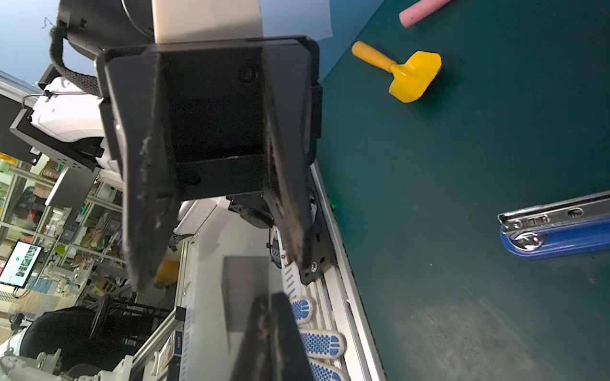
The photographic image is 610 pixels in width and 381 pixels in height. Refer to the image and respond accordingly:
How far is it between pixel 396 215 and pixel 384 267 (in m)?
0.060

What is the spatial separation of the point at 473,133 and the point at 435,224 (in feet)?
0.339

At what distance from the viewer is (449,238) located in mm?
368

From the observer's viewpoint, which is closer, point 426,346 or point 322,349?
point 426,346

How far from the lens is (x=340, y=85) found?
2.056 feet

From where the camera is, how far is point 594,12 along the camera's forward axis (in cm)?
31.9

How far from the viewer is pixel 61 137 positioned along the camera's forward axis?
0.336m

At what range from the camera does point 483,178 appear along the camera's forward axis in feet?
1.179

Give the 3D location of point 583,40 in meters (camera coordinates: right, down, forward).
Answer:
(0.260, -0.134, 0.320)

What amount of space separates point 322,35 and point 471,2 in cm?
31.4

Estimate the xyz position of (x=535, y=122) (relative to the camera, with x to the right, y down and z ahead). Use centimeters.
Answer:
(21.8, -6.4, 33.5)

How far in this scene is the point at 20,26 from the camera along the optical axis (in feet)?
1.753

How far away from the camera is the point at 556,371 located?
281 mm

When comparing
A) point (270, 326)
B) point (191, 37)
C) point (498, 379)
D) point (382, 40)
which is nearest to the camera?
point (270, 326)

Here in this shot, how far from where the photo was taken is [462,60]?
42.0 cm

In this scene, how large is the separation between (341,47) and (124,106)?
2.228 feet

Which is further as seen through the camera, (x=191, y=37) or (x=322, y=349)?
(x=322, y=349)

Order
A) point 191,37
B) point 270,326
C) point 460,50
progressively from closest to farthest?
point 270,326
point 191,37
point 460,50

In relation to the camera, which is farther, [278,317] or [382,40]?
[382,40]

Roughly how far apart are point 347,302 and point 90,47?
15.50 inches

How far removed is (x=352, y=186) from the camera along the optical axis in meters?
0.508

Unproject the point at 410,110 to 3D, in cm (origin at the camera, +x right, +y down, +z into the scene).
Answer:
(14.5, -10.8, 46.4)

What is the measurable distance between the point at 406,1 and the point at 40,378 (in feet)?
3.898
